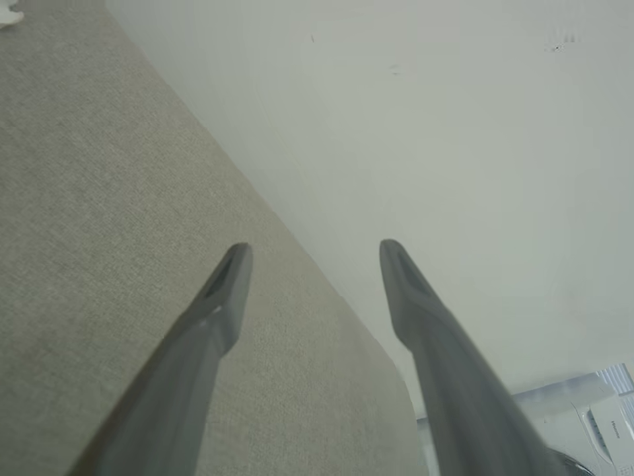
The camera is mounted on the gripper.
Between the point at (181,158) and the point at (110,62), what's the distance?
(A) 962 mm
(B) 99 mm
(C) 450 mm
(D) 211 mm
(B)
What's the depth to the point at (181,158)?
(A) 309 mm
(B) 146 mm
(C) 654 mm
(A)
Distance from the point at (279,66) to the point at (16,222)?
(A) 800 mm
(B) 2661 mm
(C) 1459 mm
(D) 438 mm
(D)
How much larger is the depth of the point at (110,62) than that of the point at (45,219)?
(A) 104 mm
(B) 30 mm
(C) 56 mm
(A)
Give me the range from the camera to the point at (16,222).
(A) 473 mm
(B) 161 mm
(C) 276 mm
(B)
Which is at less depth: the point at (279,66) or the point at (627,228)?
(A) the point at (627,228)
(B) the point at (279,66)
(B)
